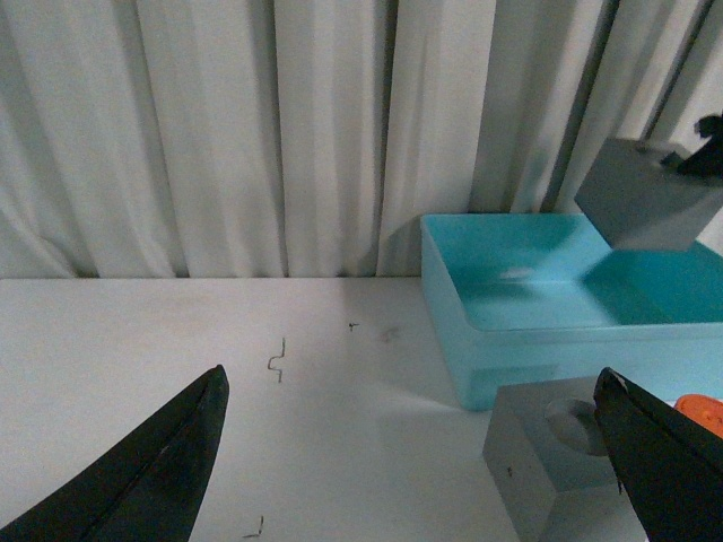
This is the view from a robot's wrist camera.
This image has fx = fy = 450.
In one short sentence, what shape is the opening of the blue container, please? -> The opening is roughly rectangular.
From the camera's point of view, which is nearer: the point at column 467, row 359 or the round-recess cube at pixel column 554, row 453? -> round-recess cube at pixel column 554, row 453
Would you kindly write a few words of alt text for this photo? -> Grey blocks and a blue bin on a white table
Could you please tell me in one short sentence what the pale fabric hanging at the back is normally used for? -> Curtains like that are normally used to block light or give privacy.
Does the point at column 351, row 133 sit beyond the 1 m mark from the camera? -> No.
